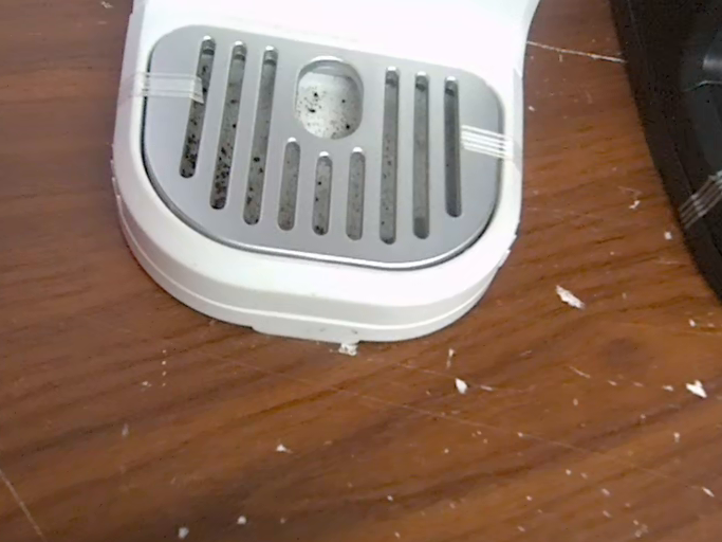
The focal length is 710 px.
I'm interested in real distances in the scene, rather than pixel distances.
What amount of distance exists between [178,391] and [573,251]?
13.0cm

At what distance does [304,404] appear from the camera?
188mm

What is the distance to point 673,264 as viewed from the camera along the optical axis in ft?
0.780

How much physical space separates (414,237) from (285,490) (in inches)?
2.74

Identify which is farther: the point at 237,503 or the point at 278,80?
the point at 278,80

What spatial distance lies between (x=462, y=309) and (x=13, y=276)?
0.123m

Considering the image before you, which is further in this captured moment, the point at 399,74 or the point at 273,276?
the point at 399,74

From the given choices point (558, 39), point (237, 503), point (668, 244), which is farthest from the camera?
point (558, 39)

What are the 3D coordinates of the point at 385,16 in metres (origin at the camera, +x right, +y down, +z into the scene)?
(0.007, -0.072, 0.218)

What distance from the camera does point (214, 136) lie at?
0.191m

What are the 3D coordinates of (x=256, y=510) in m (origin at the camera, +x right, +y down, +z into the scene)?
(-0.026, 0.056, 0.173)

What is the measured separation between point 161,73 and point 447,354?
109 mm

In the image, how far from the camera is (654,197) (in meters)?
0.250

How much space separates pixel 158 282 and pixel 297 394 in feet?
0.156

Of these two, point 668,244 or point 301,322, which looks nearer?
point 301,322

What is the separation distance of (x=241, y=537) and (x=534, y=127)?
0.530 ft

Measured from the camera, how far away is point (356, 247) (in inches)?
7.32

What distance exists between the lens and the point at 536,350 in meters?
0.212

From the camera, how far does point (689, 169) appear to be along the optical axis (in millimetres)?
235

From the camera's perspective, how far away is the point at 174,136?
18.8 cm

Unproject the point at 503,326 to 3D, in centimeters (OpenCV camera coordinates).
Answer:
(4.1, 1.6, 21.3)

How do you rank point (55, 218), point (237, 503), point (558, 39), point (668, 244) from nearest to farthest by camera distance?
point (237, 503) < point (55, 218) < point (668, 244) < point (558, 39)

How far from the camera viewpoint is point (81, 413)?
17.5cm
